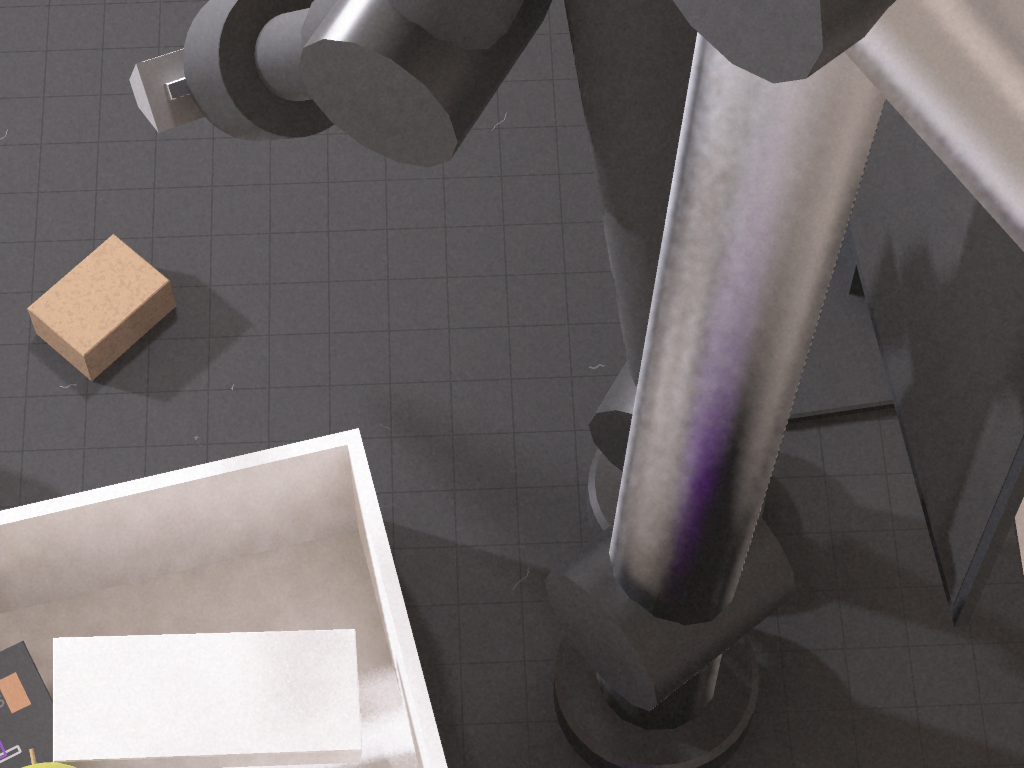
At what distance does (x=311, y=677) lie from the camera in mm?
1380

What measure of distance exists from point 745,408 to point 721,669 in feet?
1.392

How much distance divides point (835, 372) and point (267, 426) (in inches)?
14.41

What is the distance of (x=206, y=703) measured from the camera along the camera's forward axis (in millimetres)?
1364

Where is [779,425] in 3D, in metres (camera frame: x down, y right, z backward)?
(0.019, 0.119, -1.078)

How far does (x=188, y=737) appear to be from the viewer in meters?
1.353

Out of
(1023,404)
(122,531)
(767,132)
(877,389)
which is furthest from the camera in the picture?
(877,389)

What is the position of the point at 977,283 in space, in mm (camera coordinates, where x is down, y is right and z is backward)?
(-52, 239, -1237)

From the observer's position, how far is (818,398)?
154.3cm

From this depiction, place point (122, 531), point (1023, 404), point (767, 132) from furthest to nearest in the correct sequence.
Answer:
point (122, 531), point (1023, 404), point (767, 132)

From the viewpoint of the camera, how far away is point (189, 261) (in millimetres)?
1602

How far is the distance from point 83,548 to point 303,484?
5.34 inches

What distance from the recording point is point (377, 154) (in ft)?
5.390

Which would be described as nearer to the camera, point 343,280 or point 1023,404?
point 1023,404

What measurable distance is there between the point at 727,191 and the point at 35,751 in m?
0.651

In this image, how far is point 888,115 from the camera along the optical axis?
4.493 ft

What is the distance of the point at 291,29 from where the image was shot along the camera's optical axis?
1.203 metres

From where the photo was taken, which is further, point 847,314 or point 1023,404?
point 847,314

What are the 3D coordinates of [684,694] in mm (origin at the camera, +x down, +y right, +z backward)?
(176, 98, -1366)

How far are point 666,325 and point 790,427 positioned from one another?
1.807 ft

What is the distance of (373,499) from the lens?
1.387 metres

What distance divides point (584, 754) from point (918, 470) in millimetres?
258

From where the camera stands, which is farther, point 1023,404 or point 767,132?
point 1023,404
